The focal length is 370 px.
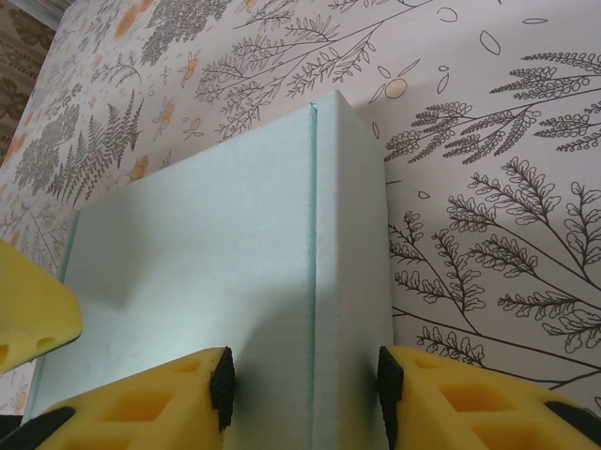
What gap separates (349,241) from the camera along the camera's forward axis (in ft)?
0.32

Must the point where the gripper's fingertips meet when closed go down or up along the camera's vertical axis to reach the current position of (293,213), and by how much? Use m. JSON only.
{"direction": "up", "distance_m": 0.039}

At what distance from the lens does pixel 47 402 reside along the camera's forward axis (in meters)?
0.15

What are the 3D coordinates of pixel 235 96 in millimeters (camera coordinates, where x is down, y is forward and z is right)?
(-74, 211, -39)

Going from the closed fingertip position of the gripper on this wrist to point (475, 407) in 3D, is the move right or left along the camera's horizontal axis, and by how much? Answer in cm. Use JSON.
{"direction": "right", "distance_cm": 3.3}

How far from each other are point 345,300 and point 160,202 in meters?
0.09

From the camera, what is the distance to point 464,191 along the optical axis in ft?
0.38

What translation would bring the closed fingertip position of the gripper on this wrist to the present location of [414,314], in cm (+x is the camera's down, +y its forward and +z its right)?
(-0.8, 2.0, 3.3)

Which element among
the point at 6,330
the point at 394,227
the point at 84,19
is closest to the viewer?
the point at 6,330

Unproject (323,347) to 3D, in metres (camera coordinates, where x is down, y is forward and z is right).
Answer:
(0.029, 0.086, 0.005)

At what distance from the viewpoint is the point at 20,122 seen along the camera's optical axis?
0.52m

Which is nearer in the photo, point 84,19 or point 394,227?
point 394,227

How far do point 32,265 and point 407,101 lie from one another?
0.14m

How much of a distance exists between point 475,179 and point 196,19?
0.832ft

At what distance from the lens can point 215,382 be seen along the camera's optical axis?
0.245 ft

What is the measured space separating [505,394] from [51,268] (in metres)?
0.33

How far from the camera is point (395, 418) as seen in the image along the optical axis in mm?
81

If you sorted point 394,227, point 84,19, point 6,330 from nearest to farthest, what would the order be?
1. point 6,330
2. point 394,227
3. point 84,19

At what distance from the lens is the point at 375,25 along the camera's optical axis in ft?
0.53

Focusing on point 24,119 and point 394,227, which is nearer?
point 394,227

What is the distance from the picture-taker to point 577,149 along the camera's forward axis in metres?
0.10

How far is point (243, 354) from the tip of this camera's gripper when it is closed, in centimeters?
1.8

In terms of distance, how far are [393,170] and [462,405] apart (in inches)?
3.28

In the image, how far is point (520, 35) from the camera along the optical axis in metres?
0.12

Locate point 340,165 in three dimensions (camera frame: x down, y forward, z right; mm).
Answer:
(-16, 101, 10)

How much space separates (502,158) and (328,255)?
0.07 meters
